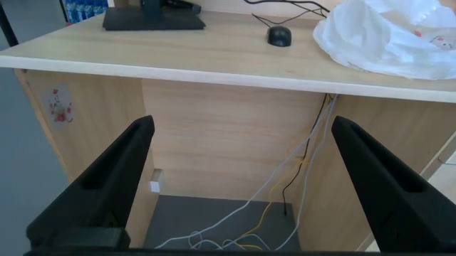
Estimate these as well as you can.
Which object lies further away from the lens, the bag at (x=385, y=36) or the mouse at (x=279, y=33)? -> The mouse
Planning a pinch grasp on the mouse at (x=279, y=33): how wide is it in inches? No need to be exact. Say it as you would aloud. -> Two inches
